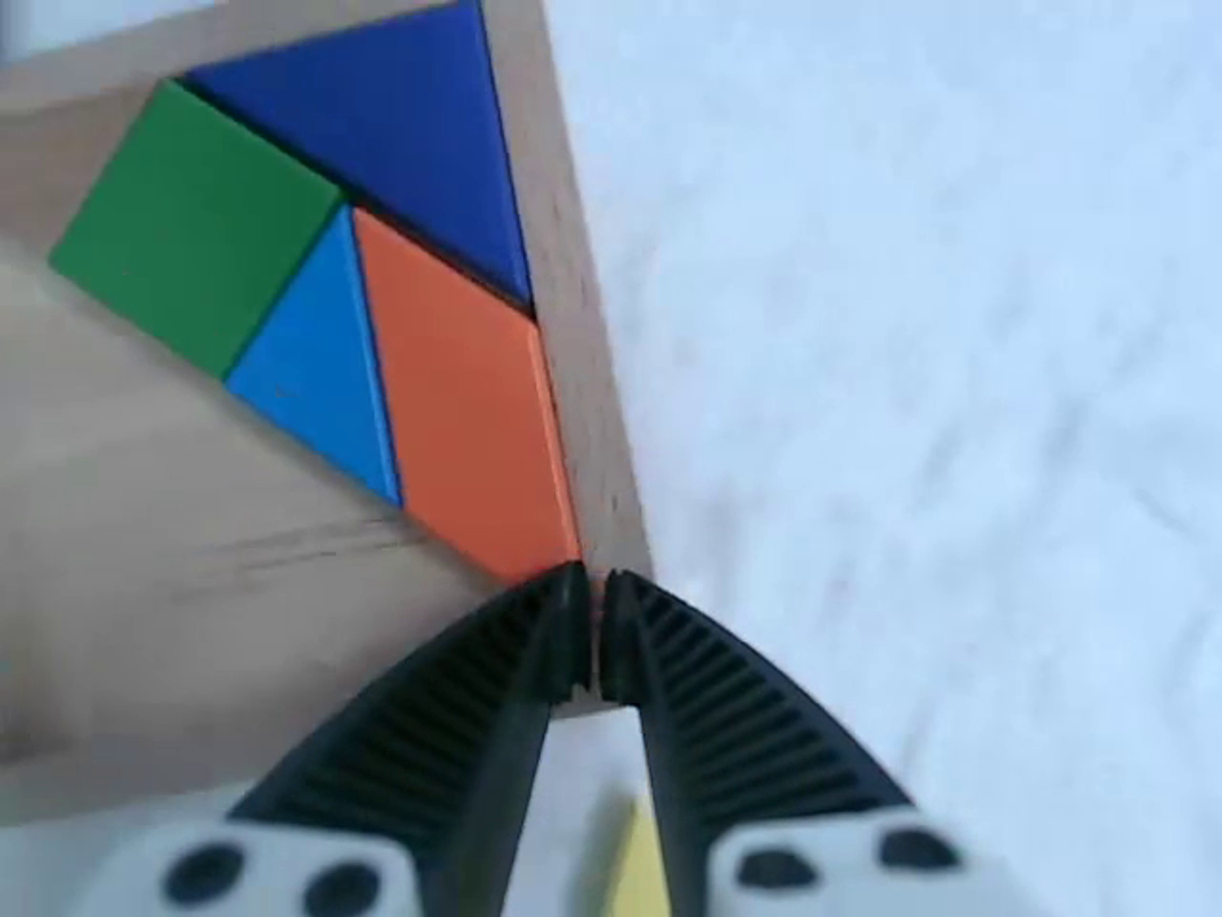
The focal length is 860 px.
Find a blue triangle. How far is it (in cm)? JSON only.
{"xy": [308, 371], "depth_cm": 12.6}
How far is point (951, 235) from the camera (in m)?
0.13
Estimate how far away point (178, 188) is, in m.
0.13
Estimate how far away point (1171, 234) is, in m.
0.13
